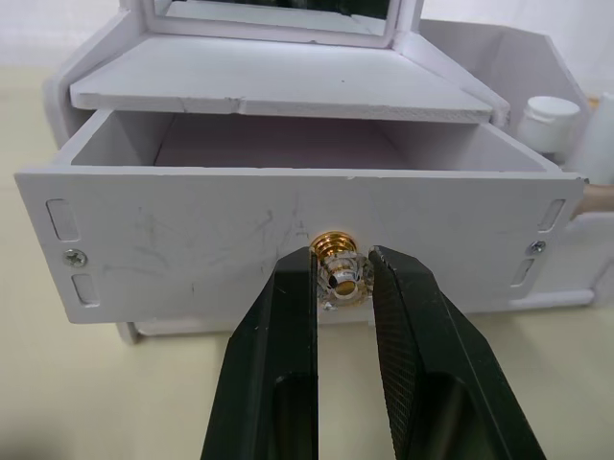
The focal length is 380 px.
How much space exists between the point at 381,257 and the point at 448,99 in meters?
0.099

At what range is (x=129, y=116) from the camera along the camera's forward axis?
0.467 feet

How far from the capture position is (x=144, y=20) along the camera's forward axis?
211 millimetres

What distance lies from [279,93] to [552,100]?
0.468 ft

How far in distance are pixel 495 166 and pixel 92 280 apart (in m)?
0.137

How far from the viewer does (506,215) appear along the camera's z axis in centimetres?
10.9

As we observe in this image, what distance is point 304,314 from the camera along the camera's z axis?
68 mm

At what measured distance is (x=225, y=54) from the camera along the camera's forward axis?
0.643 feet

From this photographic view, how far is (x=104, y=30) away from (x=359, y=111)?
0.395ft

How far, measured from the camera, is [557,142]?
0.185 metres

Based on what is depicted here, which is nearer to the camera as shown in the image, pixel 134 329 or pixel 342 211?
pixel 342 211

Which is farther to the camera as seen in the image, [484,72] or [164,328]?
[484,72]

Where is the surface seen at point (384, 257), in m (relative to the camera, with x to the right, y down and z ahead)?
(0.018, 0.007, 0.091)

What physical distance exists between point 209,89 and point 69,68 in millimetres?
46

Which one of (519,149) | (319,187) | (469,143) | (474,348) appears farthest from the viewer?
(469,143)

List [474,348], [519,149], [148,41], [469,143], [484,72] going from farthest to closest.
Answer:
[484,72], [148,41], [469,143], [519,149], [474,348]

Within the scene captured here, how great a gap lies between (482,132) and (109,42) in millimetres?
160

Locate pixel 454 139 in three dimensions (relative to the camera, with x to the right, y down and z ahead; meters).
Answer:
(0.065, -0.040, 0.167)

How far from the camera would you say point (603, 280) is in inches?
8.64

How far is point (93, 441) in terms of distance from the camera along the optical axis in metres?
0.143

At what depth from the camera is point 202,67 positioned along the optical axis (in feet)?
0.543

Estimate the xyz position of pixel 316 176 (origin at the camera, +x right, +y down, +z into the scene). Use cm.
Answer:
(0.2, -1.3, 9.2)

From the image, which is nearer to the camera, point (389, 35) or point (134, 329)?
point (134, 329)
